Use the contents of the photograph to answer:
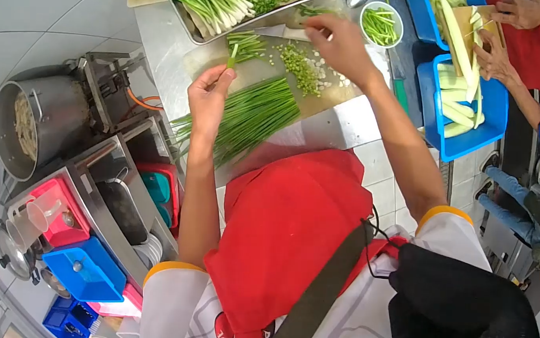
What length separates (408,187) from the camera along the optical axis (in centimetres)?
34.7

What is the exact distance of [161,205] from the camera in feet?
3.63

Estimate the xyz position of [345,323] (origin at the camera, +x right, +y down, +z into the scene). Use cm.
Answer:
(6.3, 13.1, 16.8)

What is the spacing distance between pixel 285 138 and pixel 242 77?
155 mm

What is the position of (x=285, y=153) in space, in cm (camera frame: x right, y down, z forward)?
(3.4, -3.3, 52.3)

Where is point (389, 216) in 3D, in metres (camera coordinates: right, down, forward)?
(0.828, 0.332, 1.519)

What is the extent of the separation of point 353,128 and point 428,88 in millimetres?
199

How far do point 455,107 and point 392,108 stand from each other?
0.35 meters

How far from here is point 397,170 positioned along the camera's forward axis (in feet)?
1.17

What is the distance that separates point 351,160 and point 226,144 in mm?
294

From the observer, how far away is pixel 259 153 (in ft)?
1.70

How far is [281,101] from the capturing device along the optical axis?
1.505 ft

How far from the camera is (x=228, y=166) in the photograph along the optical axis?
52.9 centimetres

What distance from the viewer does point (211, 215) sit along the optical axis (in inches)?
15.77

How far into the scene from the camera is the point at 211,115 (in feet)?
1.24

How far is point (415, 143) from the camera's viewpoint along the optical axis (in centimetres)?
31.7
